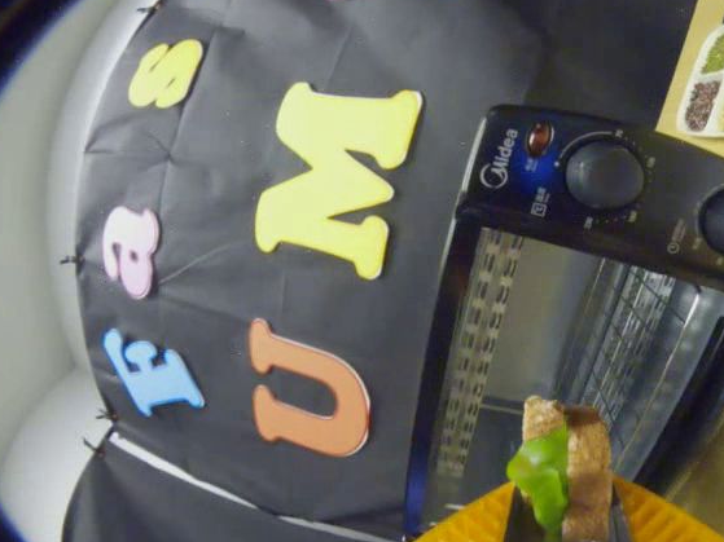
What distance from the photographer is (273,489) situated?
0.978m

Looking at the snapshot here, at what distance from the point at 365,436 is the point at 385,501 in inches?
8.57

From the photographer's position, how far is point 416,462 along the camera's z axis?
0.786 feet

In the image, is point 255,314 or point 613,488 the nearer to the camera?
point 613,488

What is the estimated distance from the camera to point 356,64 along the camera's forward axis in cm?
65.0

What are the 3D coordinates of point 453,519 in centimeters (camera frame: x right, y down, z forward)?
(2.0, 8.3, 10.2)

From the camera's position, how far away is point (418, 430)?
232 mm

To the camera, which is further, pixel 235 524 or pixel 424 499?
pixel 235 524

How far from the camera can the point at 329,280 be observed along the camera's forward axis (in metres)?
0.769

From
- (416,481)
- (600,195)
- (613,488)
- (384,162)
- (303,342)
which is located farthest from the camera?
(303,342)

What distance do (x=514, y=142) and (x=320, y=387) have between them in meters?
0.768

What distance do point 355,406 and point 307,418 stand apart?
0.437 ft

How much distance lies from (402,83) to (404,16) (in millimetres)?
148

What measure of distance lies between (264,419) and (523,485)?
914 millimetres

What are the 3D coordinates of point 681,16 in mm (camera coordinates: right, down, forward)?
(418, -498, 399)

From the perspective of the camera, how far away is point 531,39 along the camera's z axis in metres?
0.521

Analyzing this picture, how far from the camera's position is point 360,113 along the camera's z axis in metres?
0.672

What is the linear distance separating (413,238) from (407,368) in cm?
26.6

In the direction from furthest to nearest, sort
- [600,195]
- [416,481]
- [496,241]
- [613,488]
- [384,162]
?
1. [384,162]
2. [416,481]
3. [496,241]
4. [600,195]
5. [613,488]

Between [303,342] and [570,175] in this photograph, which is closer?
[570,175]

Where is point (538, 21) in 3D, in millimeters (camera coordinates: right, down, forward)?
(213, -459, 509)

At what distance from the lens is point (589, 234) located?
0.514 ft

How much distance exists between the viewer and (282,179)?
2.510 ft
